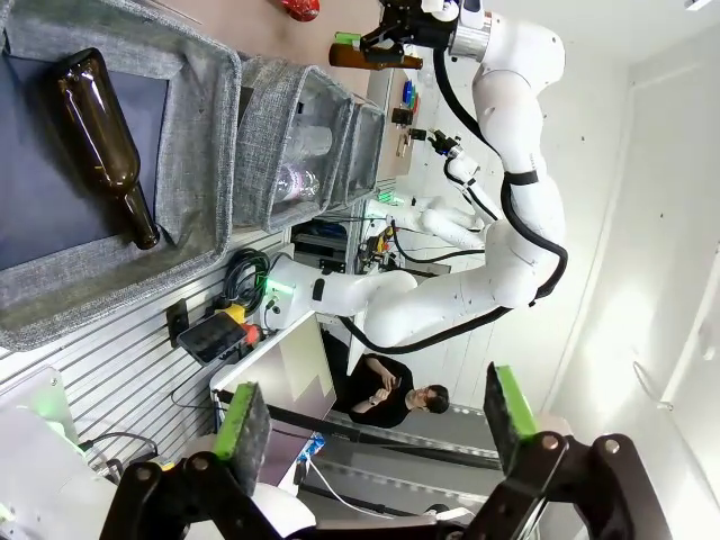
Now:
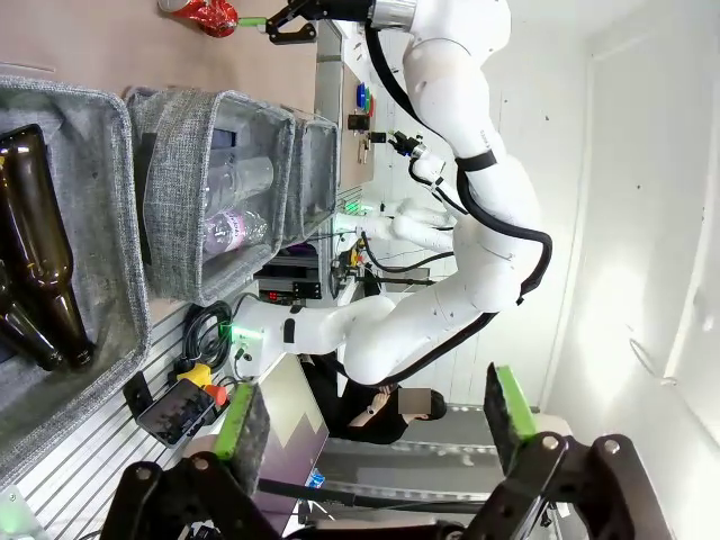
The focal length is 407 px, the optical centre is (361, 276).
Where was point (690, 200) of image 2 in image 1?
[707, 234]
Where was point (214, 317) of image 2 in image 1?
[253, 267]
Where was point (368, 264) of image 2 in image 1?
[392, 254]
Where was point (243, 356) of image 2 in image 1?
[273, 307]
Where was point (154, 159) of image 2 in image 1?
[249, 108]
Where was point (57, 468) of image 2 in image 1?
[98, 368]
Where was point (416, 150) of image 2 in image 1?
[453, 150]
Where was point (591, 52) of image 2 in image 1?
[633, 80]
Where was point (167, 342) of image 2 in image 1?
[209, 280]
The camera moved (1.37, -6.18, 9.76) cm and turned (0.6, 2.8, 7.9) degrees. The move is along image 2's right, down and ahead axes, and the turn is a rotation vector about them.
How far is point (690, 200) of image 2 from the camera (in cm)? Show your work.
Same point in image 1: (707, 234)
Lens distortion: too large to triangulate
Depth by eye ≈ 168.5 cm
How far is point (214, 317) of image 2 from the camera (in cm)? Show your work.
Same point in image 1: (253, 267)
Lens distortion: too large to triangulate
Depth by eye ≈ 83.1 cm
